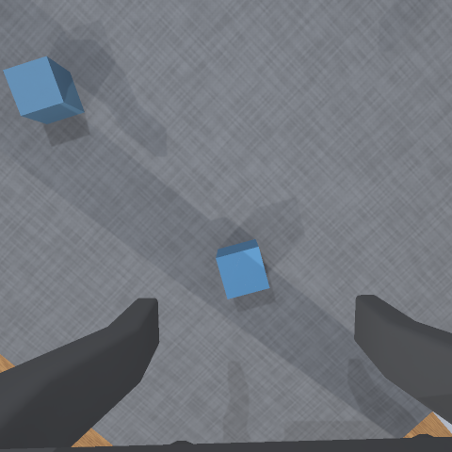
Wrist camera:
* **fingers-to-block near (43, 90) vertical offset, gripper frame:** Up: 11.6 cm.
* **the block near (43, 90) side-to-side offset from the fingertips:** Left: 13.5 cm.
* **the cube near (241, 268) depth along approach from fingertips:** 10.4 cm.
